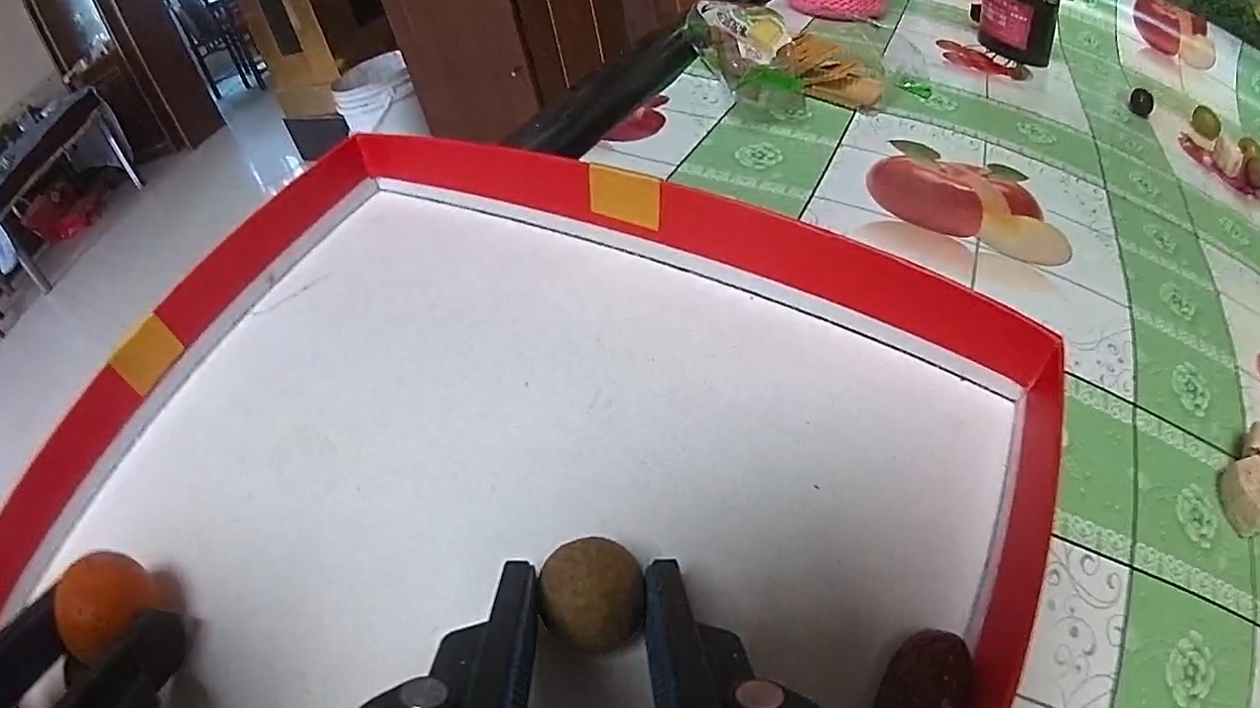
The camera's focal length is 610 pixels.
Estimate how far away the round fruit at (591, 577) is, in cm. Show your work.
Actual size ≈ 2.2 cm
Edge pixels: (591, 537), (591, 651)
Size in pixels = 651 − 537 = 114 px
Distance = focal length × actual size / size in pixels = 610 × 2.2 / 114 = 11.8 cm
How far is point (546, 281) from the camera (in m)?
0.188
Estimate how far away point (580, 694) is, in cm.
11.9
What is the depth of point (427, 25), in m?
1.254
